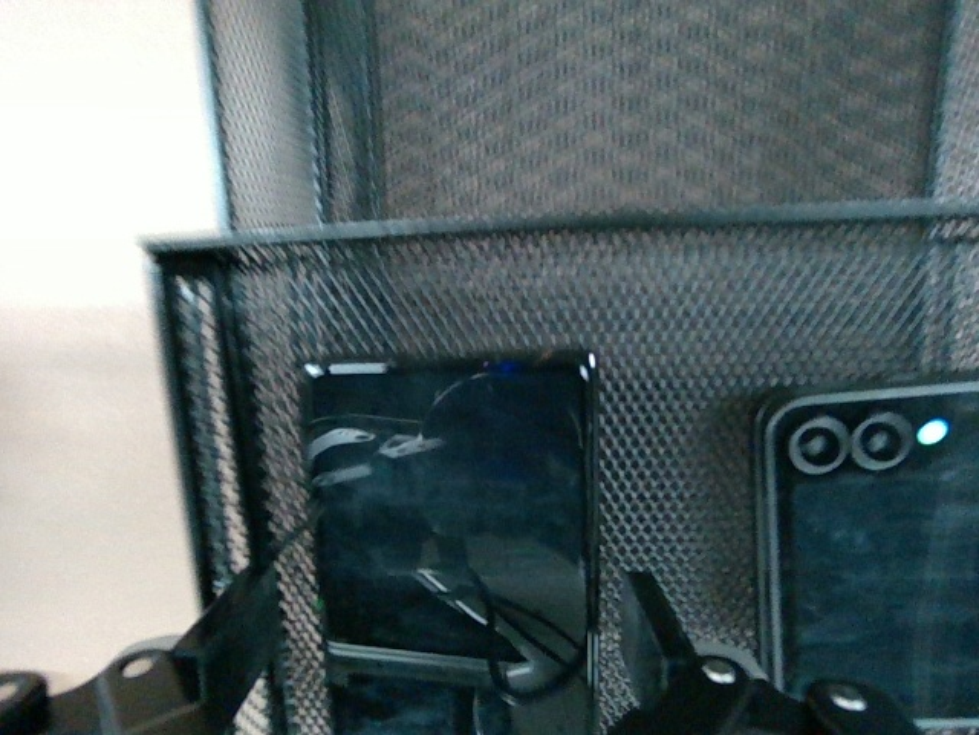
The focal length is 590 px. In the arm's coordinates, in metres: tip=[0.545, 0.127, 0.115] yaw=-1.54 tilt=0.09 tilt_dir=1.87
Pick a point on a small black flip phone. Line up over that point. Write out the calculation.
Small black flip phone: pixel (875, 536)
Spot straight below the gripper: (454, 585)
Error right in the picture ≈ 0.101 m
Error up in the picture ≈ 0.024 m
Picture right, in the arm's axes = (cos(yaw), sin(yaw)) = (cos(-1.54), sin(-1.54)) = (0.031, -1.000)
Picture up, in the arm's axes = (-sin(yaw), cos(yaw)) = (1.000, 0.031)
Move = error right · picture right + error up · picture up = 0.101 · (0.031, -1.000) + 0.024 · (1.000, 0.031) = (0.027, -0.100) m
Goal = tip + move = (0.545, 0.127) + (0.027, -0.100) = (0.572, 0.027) m
Length of the move = √(0.027² + (-0.100)²) = 0.104 m
Lined up before moving (within 0.02 m)? 0.104 ≥ 0.02, so no
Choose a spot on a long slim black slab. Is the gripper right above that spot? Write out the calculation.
Long slim black slab: pixel (447, 506)
Spot straight below the gripper: (454, 585)
Error right in the picture ≈ 0.000 m
Error up in the picture ≈ 0.025 m
Picture right, in the arm's axes = (cos(yaw), sin(yaw)) = (cos(-1.54), sin(-1.54)) = (0.031, -1.000)
Picture up, in the arm's axes = (-sin(yaw), cos(yaw)) = (1.000, 0.031)
Move = error right · picture right + error up · picture up = 0.000 · (0.031, -1.000) + 0.025 · (1.000, 0.031) = (0.025, 0.001) m
Goal = tip + move = (0.545, 0.127) + (0.025, 0.001) = (0.570, 0.128) m
Length of the move = √(0.025² + 0.001²) = 0.025 m
Lined up (within 0.02 m)? 0.025 ≥ 0.02, so no
